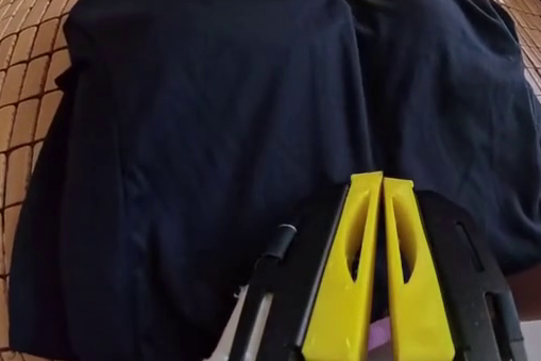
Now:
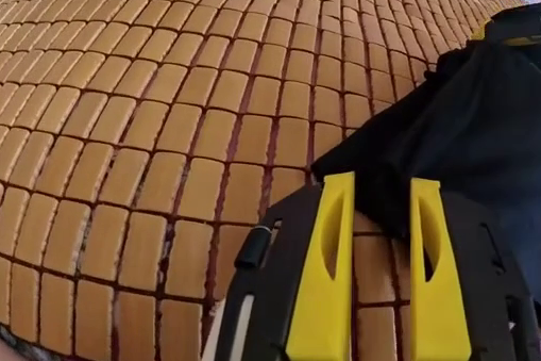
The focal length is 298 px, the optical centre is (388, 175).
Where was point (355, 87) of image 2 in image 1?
hidden
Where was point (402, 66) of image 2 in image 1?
hidden
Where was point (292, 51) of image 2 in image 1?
hidden
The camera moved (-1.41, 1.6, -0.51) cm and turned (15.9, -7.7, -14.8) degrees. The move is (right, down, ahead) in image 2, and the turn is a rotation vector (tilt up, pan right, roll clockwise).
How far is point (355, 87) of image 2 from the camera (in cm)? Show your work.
Match in image 1: hidden, so can't triangulate
Estimated depth ≈ 28.9 cm
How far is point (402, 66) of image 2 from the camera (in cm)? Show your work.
Match in image 1: hidden, so can't triangulate
Estimated depth ≈ 34.3 cm
